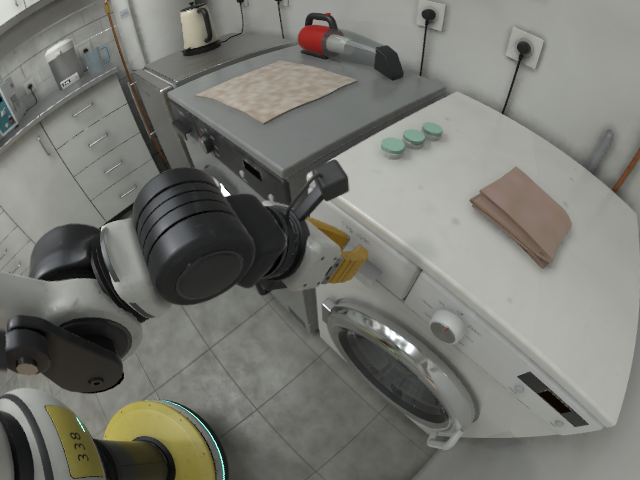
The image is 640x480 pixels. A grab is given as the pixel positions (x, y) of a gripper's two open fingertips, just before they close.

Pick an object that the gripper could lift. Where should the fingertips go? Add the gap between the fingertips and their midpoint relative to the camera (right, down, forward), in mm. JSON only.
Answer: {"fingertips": [[374, 148], [409, 155]], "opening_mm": 60, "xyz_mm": [120, -147, 443]}

